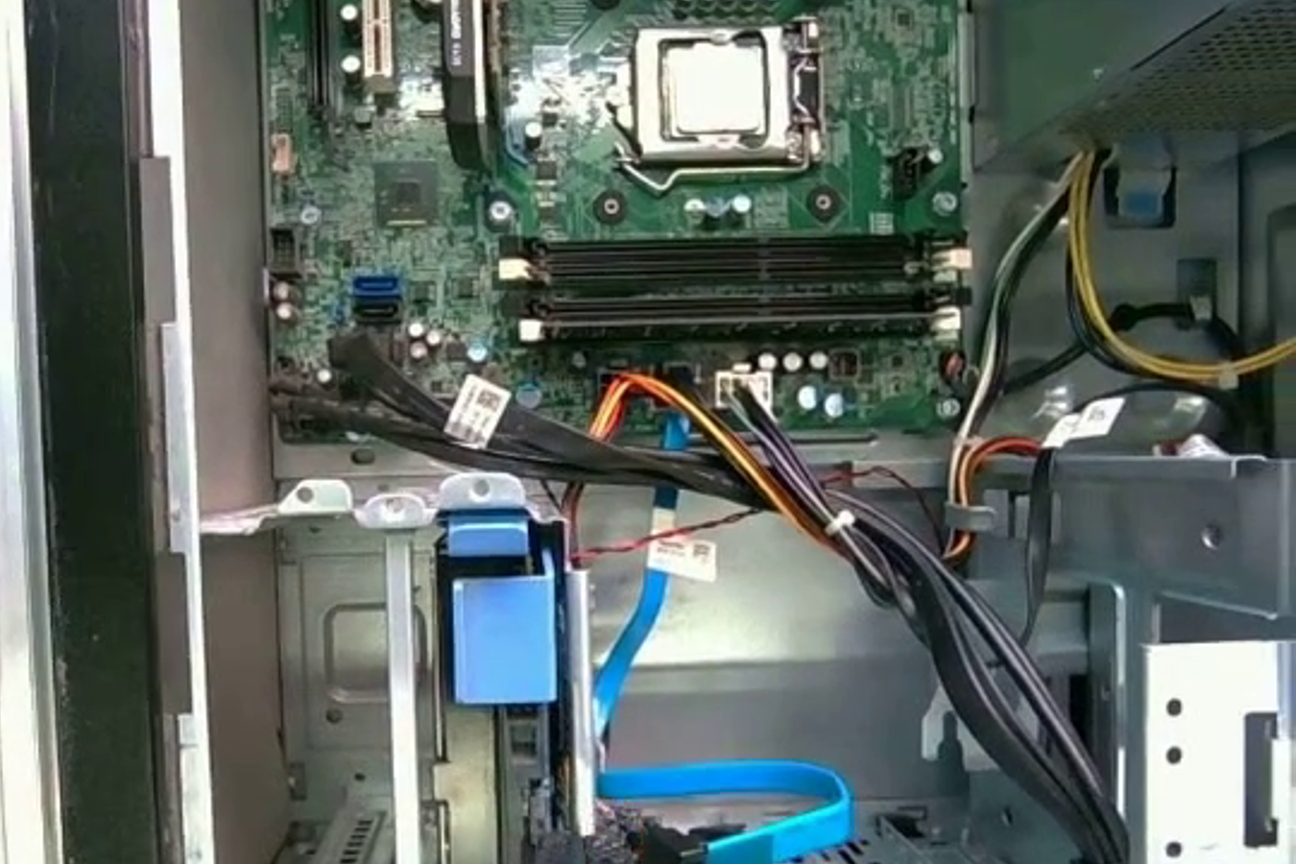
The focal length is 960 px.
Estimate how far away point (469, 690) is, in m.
0.196
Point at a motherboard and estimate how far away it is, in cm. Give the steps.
Location: (584, 147)
Edge pixels: (267, 172), (961, 172)
Size in the image = 961 − 267 = 694 px
Physical size ≈ 24.2 cm
Distance = focal length × physical size ÷ size in the image = 960 × 24.2 ÷ 694 = 33.5 cm
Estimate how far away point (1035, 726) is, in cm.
25.1
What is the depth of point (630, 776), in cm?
25.1
